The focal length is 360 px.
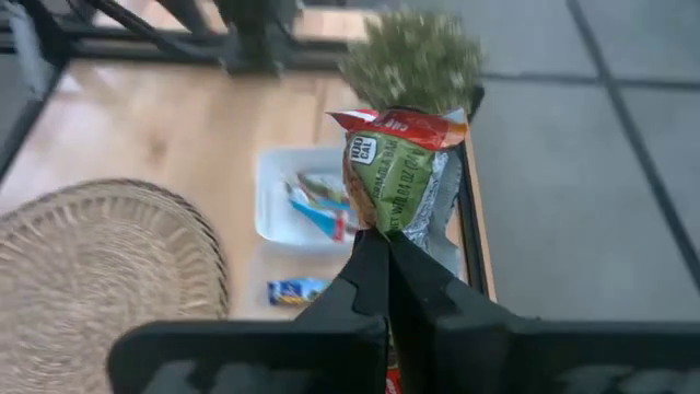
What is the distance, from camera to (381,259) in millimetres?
86

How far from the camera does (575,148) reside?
164.4cm

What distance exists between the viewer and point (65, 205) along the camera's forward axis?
0.52 meters

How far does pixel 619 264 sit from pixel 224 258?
1530 mm

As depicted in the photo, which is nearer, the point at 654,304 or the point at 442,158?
the point at 442,158

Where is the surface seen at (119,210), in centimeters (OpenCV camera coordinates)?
(-34.4, 2.4, 52.3)

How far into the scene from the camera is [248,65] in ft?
2.16

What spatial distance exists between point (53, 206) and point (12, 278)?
0.11m

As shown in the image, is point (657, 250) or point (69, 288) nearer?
point (69, 288)

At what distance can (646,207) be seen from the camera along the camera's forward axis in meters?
1.50

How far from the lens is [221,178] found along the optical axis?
22.02 inches

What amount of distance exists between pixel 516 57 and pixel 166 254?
6.720ft

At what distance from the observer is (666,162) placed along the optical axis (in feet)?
5.36

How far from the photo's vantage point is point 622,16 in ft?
7.24

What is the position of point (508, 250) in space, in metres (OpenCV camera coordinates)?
(0.621, 0.217, 1.382)

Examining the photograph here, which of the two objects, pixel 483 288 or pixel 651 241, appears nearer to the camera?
pixel 483 288

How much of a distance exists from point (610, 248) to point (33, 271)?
5.740ft
